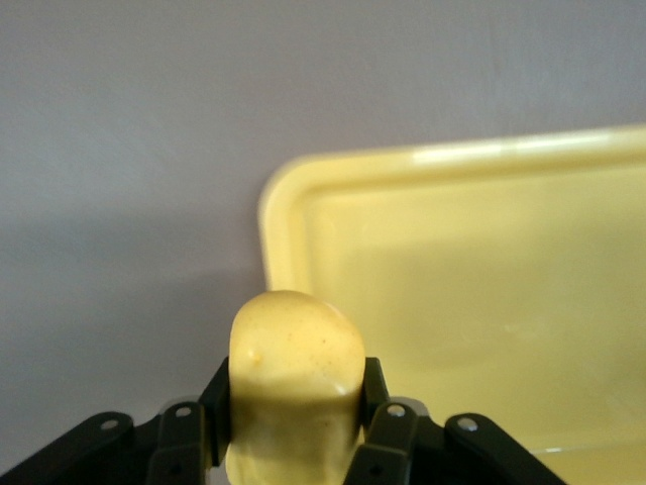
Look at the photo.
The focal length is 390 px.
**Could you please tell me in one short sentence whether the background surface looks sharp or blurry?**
The background surface looks blurry.

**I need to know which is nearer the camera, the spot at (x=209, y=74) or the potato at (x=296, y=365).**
The potato at (x=296, y=365)

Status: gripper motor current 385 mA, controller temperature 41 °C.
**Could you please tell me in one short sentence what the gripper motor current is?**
The gripper motor current is 385 mA.

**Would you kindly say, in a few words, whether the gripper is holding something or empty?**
Holding something.

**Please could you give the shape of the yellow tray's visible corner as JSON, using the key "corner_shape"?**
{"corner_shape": "rounded"}

